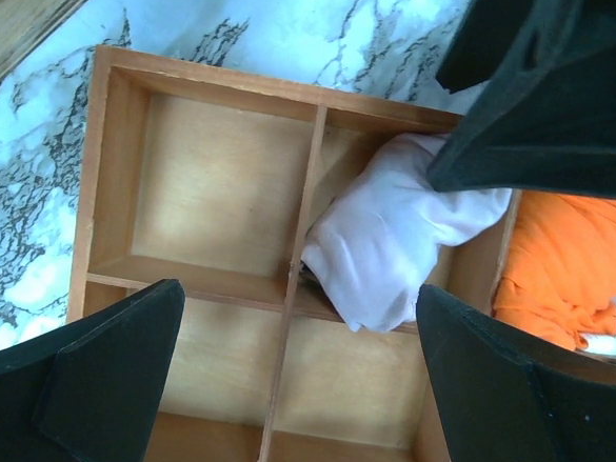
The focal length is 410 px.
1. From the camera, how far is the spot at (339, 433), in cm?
roughly 22.6 centimeters
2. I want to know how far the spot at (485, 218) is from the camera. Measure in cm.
roughly 16.6 centimeters
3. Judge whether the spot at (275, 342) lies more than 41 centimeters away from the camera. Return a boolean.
false
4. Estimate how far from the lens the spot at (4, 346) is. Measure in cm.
roughly 21.5 centimeters
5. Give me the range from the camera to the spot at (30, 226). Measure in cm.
roughly 20.8 centimeters
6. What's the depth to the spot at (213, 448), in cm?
roughly 19.7 centimeters
